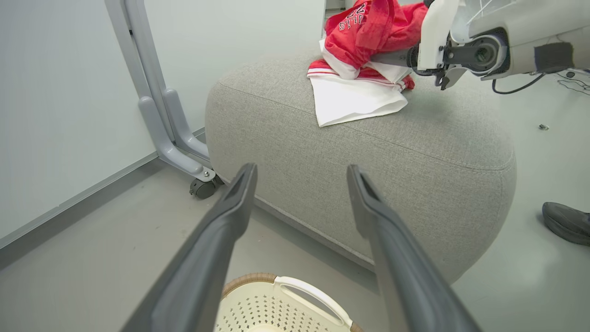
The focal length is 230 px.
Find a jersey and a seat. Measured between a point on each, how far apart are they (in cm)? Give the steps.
Jersey: at (369, 32), depth ≈ 32.0 cm
Seat: at (415, 152), depth ≈ 31.2 cm
Difference in the image plane ≈ 18.6 cm
Depth difference = 32.0 - 31.2 = 0.8 cm
Straight-line distance = sqrt(difference in the image plane^2 + depth difference^2) = sqrt(18.6^2 + 0.8^2) = 18.6 cm
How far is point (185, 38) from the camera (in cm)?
62.9
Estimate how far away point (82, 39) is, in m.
0.44
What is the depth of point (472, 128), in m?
0.32
